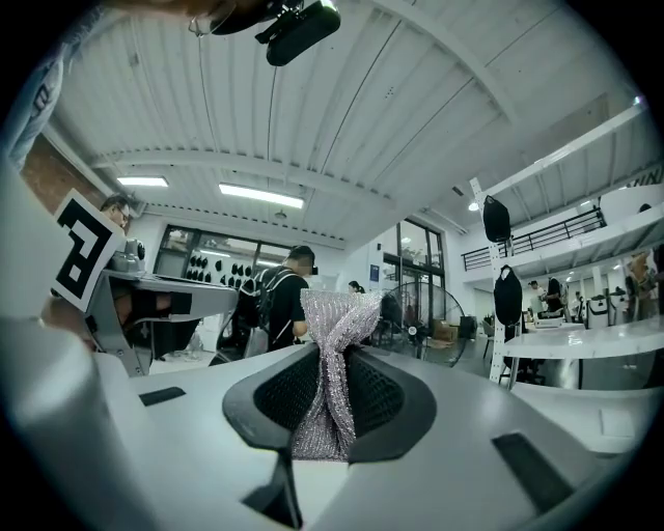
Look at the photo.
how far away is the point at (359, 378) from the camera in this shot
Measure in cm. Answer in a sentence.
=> The estimated depth of the point at (359, 378) from the camera is 8.4 centimeters.
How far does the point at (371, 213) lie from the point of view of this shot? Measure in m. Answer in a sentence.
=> Relative to the camera, the point at (371, 213) sits at a depth of 2.616 meters.
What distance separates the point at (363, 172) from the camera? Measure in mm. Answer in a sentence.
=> The z-distance from the camera to the point at (363, 172) is 1850 millimeters.
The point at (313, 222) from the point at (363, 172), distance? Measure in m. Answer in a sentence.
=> In the real scene, the point at (313, 222) and the point at (363, 172) are separated by 1.568 meters, point to point.
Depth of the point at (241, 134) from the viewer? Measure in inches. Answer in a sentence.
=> The distance from the camera to the point at (241, 134) is 50.9 inches.
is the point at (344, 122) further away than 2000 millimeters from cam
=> No
